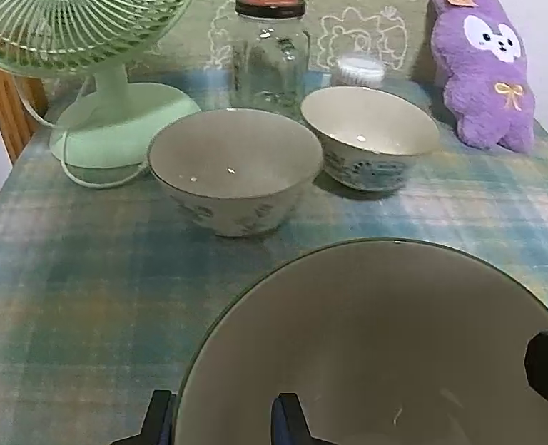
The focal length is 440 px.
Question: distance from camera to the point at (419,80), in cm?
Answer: 60.1 cm.

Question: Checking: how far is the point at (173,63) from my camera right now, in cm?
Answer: 55.4 cm.

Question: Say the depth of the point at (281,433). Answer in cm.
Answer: 9.7 cm.

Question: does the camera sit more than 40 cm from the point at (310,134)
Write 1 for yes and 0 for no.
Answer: 0

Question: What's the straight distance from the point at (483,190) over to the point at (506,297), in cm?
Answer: 33.8 cm.

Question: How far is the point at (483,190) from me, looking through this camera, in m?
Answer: 0.427 m.

